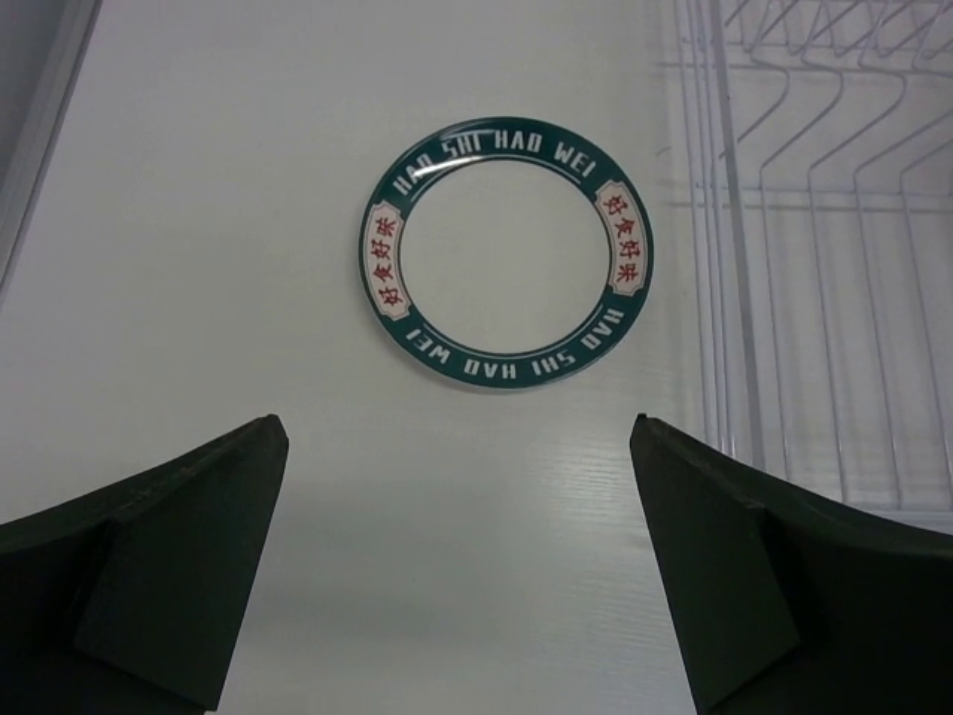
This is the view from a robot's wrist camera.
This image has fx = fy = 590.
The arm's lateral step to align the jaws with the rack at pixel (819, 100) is 245 mm to the right.
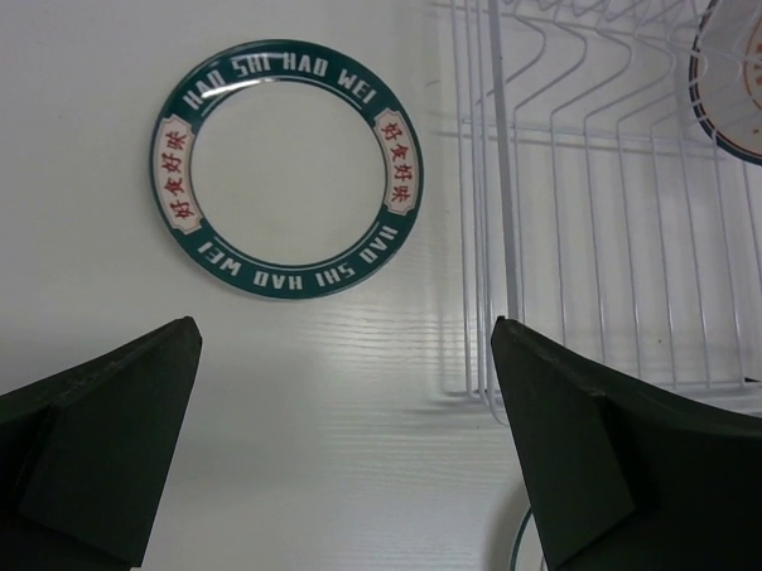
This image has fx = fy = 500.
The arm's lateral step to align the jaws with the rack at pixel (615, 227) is 207 mm to the right.
